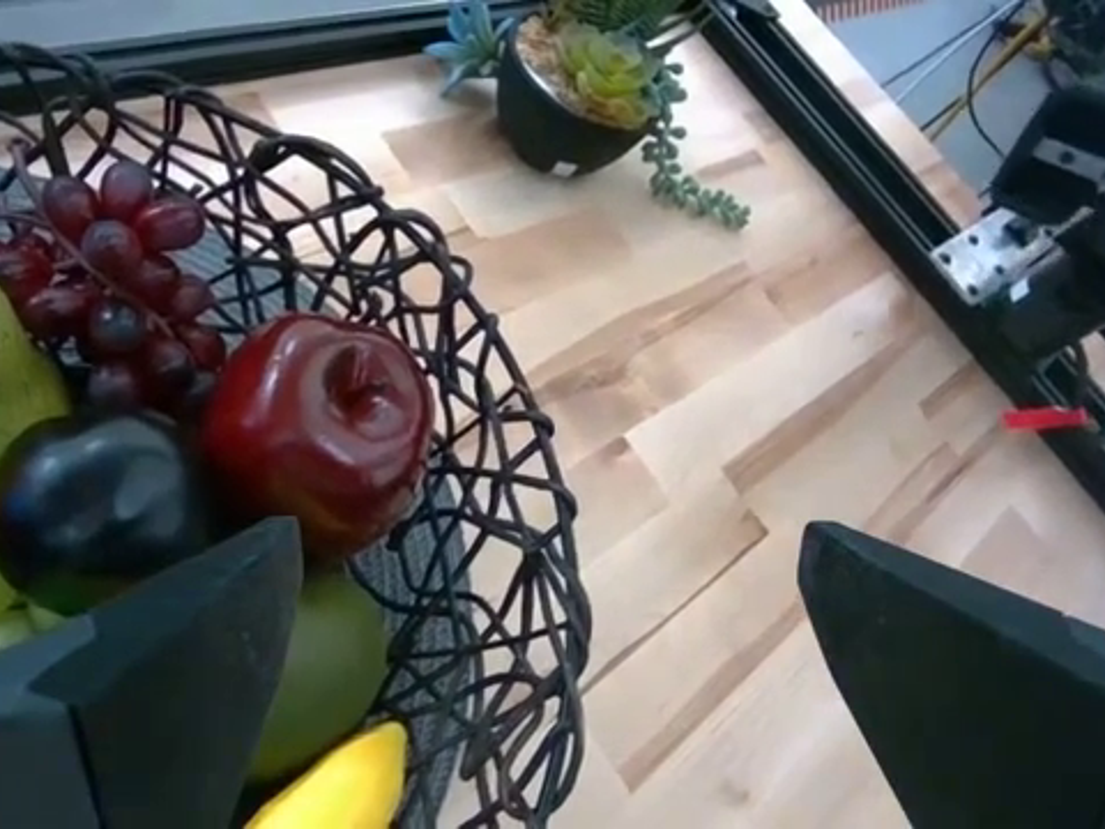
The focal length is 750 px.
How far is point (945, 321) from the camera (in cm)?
56.4
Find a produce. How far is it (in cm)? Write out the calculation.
Location: (321, 411)
Edge pixels: (223, 367), (415, 489)
Apparent span = √((415 - 223)² + (489 - 367)²) = 227 px
Actual span ≈ 6.7 cm
Depth = focal length × actual span / apparent span = 750 × 6.7 / 227 = 22.1 cm
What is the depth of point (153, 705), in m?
0.068
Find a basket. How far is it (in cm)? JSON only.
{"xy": [505, 530], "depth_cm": 24.6}
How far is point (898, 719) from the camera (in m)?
0.085
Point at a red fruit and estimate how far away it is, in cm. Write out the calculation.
Location: (171, 219)
Edge pixels: (134, 223), (203, 223)
Apparent span = 203 - 134 = 69 px
Actual span ≈ 2.1 cm
Depth = focal length × actual span / apparent span = 750 × 2.1 / 69 = 22.8 cm
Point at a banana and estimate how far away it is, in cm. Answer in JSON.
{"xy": [346, 793], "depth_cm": 20.3}
